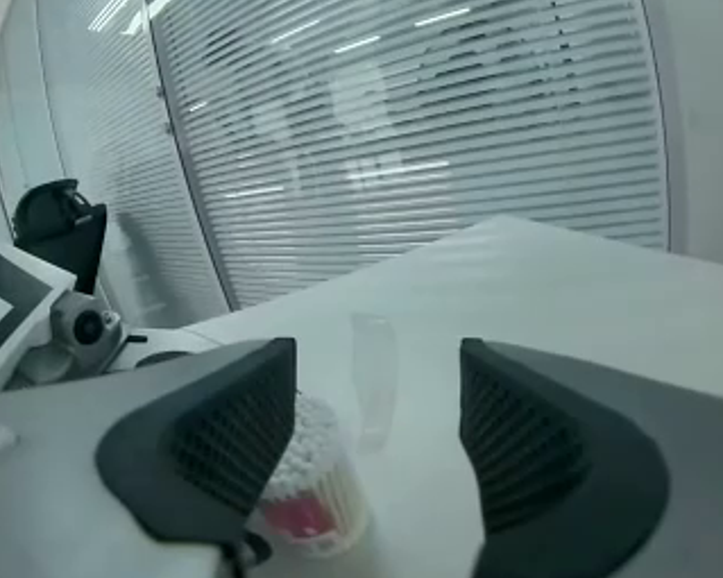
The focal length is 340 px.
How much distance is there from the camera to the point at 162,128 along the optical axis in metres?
0.88

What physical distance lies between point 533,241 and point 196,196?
0.92m

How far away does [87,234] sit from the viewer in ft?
3.70

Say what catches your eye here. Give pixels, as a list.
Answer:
- clear lid (375, 377)

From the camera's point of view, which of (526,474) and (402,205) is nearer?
(526,474)

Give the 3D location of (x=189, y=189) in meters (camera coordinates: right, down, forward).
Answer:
(-0.521, -0.271, 0.942)

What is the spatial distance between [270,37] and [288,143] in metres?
0.25

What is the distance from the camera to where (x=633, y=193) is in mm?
487

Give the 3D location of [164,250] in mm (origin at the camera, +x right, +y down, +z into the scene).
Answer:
(-724, -106, 1185)

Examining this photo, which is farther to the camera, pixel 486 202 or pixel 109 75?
pixel 109 75

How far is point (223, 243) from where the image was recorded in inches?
39.97

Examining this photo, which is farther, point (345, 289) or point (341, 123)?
point (341, 123)

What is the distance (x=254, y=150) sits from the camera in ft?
2.57

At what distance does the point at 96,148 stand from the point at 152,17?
716 millimetres

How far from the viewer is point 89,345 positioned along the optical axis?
169 millimetres

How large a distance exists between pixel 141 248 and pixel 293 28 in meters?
1.10

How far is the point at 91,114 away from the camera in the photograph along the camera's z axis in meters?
1.07

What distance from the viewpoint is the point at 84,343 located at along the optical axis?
168mm
